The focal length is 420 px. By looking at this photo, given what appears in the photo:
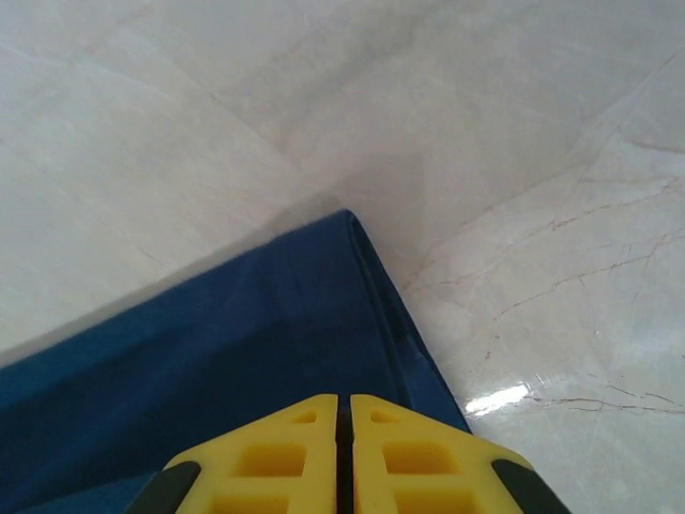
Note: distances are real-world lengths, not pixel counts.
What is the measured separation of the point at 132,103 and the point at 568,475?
0.192 m

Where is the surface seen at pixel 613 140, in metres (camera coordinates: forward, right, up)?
(0.125, 0.083, 0.035)

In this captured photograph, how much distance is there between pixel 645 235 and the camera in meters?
0.128

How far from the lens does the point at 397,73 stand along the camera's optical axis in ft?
0.416

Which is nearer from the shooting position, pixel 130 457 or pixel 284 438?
pixel 284 438

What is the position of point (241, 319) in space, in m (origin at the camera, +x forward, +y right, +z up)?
(0.140, -0.032, -0.020)

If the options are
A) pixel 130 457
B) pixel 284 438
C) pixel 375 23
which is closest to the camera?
pixel 284 438

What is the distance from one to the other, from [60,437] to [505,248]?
0.172 m

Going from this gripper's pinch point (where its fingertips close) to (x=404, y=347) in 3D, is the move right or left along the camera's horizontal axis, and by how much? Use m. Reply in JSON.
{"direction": "right", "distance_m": 0.020}

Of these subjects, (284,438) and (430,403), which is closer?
(284,438)

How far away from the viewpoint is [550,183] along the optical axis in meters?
0.128

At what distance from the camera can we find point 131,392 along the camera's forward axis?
5.84 inches

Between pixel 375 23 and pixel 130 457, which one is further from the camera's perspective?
pixel 130 457

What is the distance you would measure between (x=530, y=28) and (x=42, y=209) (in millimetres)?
168

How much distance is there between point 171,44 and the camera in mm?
131

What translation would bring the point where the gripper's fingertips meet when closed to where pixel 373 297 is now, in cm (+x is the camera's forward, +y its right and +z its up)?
(4.1, 1.0, 2.3)

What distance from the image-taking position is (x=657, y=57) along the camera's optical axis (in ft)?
0.394

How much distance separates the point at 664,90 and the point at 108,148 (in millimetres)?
172

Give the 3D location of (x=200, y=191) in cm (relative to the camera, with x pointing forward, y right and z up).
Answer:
(13.8, -4.5, 2.2)

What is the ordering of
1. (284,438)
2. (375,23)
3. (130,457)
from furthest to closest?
(130,457) > (375,23) > (284,438)

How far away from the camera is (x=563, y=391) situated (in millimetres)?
138

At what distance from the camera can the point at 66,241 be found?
145mm

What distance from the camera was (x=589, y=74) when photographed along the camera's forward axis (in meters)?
0.122

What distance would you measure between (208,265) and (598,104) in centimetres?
13.2

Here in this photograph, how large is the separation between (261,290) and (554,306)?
95 millimetres

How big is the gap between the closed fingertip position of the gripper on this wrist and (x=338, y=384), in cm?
4.6

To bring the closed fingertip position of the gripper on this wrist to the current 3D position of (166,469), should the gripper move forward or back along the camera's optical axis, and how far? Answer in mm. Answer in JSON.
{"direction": "back", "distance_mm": 31}
